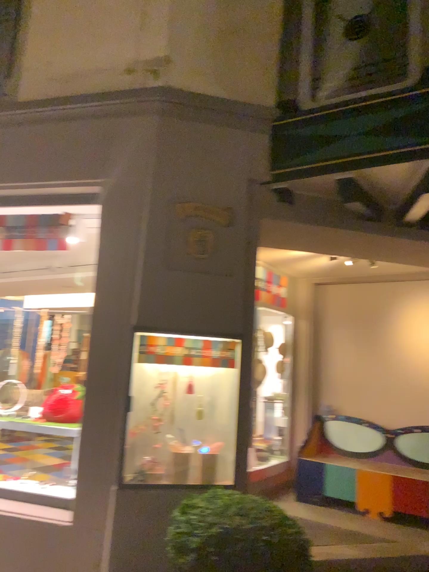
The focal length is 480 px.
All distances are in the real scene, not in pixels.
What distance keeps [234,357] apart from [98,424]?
984mm

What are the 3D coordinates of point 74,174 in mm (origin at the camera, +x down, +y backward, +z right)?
(-768, -3457, -1017)

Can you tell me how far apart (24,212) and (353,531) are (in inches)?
152

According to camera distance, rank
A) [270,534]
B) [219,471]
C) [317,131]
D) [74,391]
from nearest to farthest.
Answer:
[270,534], [219,471], [317,131], [74,391]

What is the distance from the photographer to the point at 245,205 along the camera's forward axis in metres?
3.45

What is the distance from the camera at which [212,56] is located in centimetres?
348

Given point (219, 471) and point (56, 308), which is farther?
point (56, 308)

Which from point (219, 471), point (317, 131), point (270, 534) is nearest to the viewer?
point (270, 534)

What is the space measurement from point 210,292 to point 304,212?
3.31 feet

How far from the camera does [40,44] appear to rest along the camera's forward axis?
371 cm

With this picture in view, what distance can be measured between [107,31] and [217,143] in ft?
3.91

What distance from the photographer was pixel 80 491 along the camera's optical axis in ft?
9.98

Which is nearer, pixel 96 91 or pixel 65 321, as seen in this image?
pixel 96 91

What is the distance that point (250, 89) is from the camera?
3.53 m

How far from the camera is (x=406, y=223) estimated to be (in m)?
3.47

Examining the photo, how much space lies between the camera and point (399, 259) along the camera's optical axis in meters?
4.33

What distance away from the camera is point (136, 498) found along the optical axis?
284 centimetres

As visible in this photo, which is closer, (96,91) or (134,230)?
(134,230)

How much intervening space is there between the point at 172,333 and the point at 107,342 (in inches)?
17.7

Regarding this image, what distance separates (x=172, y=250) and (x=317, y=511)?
3133mm

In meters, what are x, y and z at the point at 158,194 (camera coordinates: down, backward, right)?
(-0.58, -3.23, -0.37)

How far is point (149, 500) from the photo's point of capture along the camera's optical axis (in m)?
2.85

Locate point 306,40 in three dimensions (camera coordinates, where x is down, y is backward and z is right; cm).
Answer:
(-181, -358, 70)
